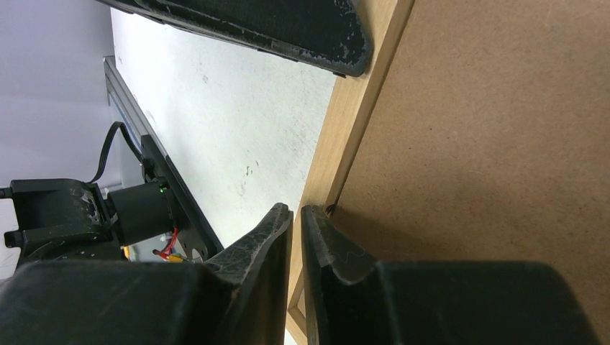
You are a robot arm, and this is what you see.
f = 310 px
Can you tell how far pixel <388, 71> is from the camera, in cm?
The camera is 11.3 cm from pixel <388, 71>.
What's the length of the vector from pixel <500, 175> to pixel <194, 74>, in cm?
~23.5 cm
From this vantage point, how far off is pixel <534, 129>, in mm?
Looks like 84 mm.
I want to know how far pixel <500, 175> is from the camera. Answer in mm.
93 mm, roughly.
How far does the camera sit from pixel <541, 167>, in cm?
Maybe 8.5 cm.
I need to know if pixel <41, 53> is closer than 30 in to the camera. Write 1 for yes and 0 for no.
1
